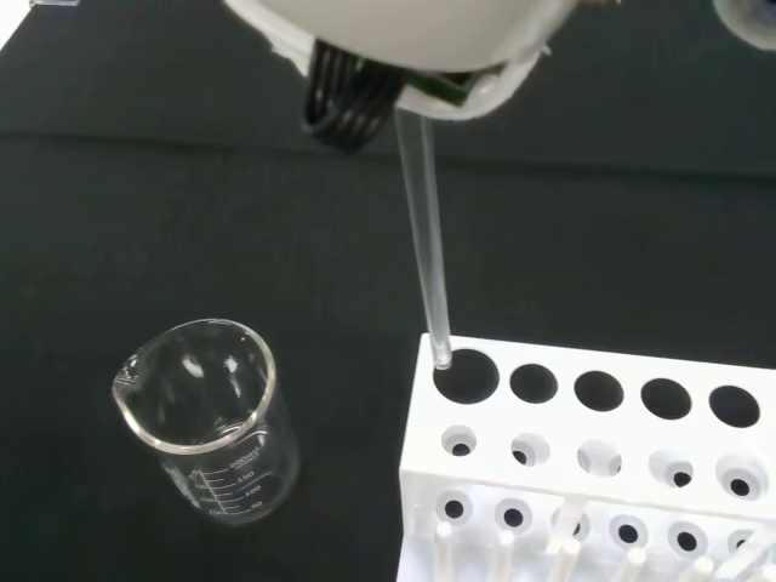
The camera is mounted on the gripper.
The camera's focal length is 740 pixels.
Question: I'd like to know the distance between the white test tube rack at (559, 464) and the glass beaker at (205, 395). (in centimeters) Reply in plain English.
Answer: The distance of the white test tube rack at (559, 464) from the glass beaker at (205, 395) is about 18.4cm.

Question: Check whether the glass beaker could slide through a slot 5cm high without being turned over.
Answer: no

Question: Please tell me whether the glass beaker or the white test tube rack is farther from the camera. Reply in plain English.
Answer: Seen from the camera, of the glass beaker and the white test tube rack the further one is the glass beaker.

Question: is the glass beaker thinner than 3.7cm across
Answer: no

